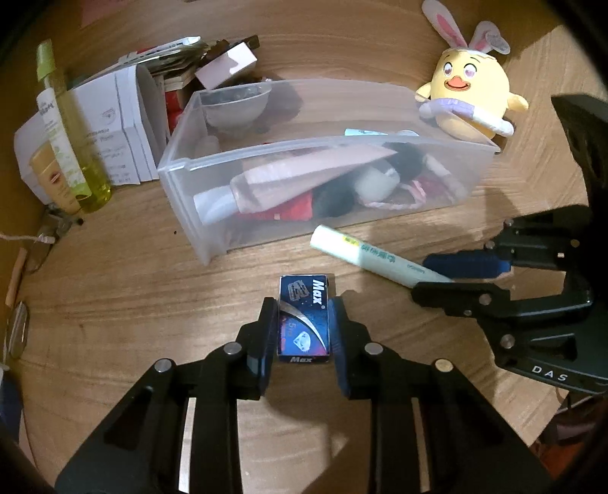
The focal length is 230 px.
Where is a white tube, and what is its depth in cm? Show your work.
Location: (336, 244)
Edge pixels: (375, 273), (385, 251)
Apparent size = √((385 - 375)² + (273 - 251)²) = 24 px
Real size ≈ 1.5 cm
Distance = focal length × real size / apparent size = 230 × 1.5 / 24 = 14.4 cm
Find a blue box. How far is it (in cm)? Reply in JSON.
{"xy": [303, 299], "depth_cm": 12.6}
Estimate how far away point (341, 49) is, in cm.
26.9
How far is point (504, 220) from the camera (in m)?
0.190
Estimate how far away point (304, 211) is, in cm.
14.2
